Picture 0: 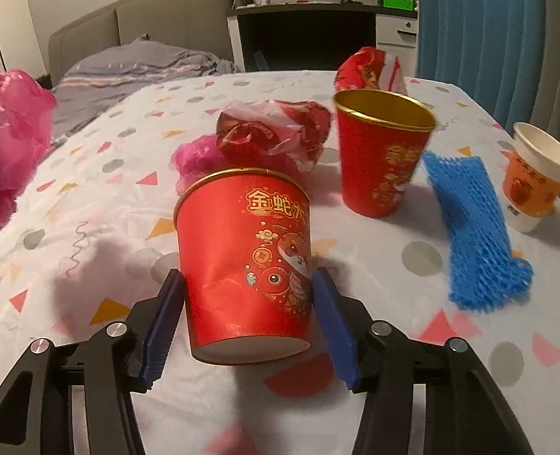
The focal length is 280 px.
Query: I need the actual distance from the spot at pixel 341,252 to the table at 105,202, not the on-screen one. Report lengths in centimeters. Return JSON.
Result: {"answer_cm": 23.1}
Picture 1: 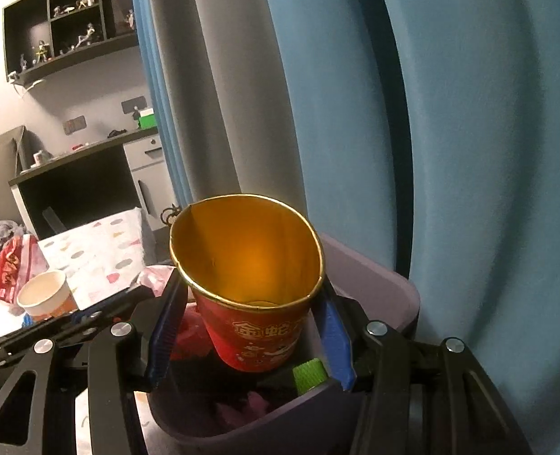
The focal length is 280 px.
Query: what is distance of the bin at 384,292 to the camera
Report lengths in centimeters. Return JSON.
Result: {"answer_cm": 25.1}
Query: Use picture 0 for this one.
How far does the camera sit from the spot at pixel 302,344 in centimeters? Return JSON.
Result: {"answer_cm": 10.6}
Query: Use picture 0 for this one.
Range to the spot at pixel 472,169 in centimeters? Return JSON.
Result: {"answer_cm": 23.1}
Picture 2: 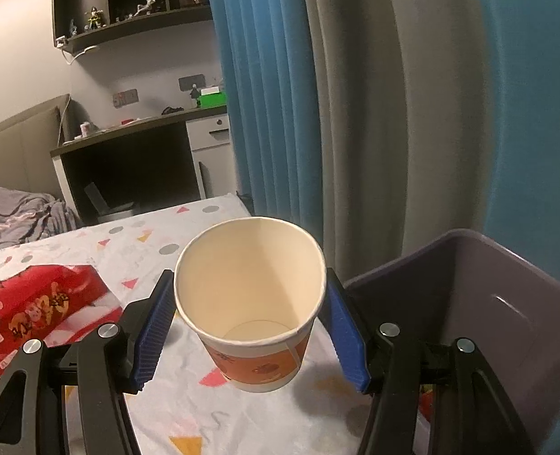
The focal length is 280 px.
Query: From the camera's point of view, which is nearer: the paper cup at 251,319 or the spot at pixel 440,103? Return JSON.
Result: {"answer": "paper cup at 251,319"}
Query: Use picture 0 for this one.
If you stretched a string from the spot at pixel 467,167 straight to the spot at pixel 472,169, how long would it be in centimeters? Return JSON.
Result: {"answer_cm": 0.5}
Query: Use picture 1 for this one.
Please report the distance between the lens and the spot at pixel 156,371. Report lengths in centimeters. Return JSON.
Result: {"answer_cm": 6.7}
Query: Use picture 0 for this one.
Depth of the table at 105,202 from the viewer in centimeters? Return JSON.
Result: {"answer_cm": 24.4}
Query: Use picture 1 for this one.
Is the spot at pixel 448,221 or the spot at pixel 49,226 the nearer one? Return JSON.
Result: {"answer": "spot at pixel 448,221"}
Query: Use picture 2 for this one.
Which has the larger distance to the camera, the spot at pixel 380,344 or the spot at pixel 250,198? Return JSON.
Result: {"answer": "spot at pixel 250,198"}
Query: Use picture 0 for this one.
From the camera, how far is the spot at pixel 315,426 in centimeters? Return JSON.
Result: {"answer_cm": 10.9}
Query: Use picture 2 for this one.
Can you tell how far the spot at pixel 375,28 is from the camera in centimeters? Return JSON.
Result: {"answer_cm": 28.1}
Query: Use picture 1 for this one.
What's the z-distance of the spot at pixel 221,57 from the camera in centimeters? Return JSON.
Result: {"answer_cm": 30.1}
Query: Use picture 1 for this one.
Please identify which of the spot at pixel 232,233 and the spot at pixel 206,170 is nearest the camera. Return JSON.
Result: {"answer": "spot at pixel 232,233"}
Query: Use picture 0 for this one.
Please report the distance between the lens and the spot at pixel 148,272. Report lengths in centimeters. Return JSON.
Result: {"answer_cm": 18.1}
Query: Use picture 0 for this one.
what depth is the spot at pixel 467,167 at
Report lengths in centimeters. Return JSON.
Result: {"answer_cm": 23.4}
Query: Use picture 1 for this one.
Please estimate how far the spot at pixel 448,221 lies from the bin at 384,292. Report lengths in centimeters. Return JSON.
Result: {"answer_cm": 11.9}
